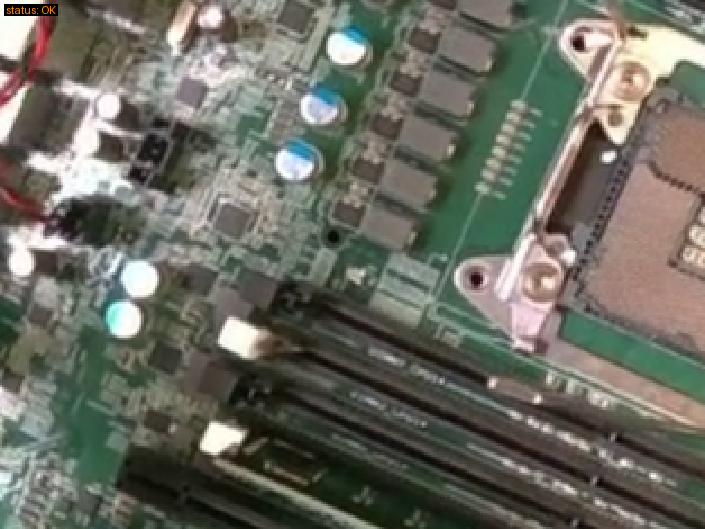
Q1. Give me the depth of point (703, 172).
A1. Around 209mm.

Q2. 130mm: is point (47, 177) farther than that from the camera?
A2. yes

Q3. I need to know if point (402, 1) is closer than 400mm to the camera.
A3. yes

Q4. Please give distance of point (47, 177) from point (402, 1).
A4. About 86mm apart.

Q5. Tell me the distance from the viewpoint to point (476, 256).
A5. Depth: 218mm.

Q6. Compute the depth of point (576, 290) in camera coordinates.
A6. Looks like 211mm.

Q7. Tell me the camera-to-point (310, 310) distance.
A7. Its depth is about 216mm.

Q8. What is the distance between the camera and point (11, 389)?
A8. 232mm, roughly.

